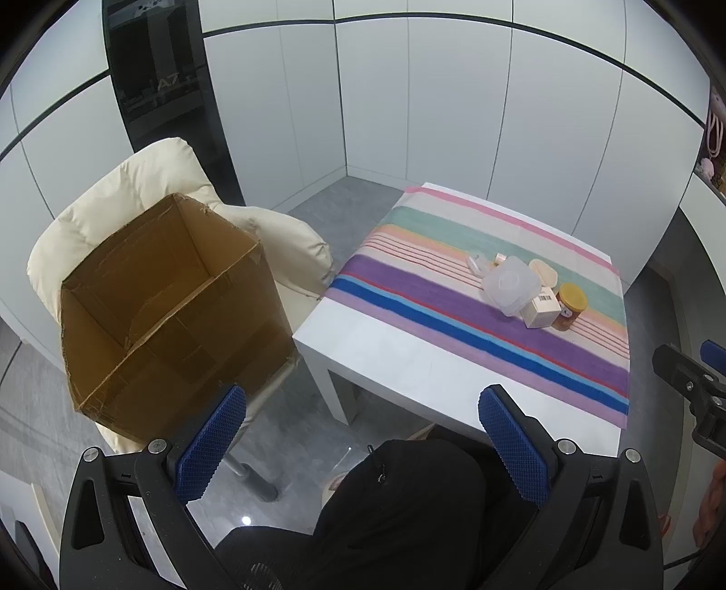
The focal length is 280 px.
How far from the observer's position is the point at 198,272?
52.2 centimetres

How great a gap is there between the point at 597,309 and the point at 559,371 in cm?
19.7

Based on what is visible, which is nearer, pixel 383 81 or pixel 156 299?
pixel 156 299

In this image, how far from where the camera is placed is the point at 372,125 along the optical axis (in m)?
1.315

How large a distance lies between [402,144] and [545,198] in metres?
0.784

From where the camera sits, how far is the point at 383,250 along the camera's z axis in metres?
0.513

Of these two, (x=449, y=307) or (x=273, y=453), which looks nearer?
(x=449, y=307)

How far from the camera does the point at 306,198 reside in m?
1.514

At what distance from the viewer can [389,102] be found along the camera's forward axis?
1145 millimetres

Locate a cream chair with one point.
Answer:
(114,199)

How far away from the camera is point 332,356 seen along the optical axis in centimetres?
38.6

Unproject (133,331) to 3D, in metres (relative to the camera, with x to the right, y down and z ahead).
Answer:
(-0.470, 0.050, 0.434)

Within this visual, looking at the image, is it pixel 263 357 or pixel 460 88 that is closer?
pixel 263 357

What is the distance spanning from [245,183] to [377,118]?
30.69 inches

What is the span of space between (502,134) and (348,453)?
1.370 meters

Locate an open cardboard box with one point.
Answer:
(168, 308)

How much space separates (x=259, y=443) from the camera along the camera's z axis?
726mm

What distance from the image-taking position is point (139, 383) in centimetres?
20.5

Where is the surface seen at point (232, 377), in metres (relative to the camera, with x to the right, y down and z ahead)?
(-0.167, 0.092, 0.327)
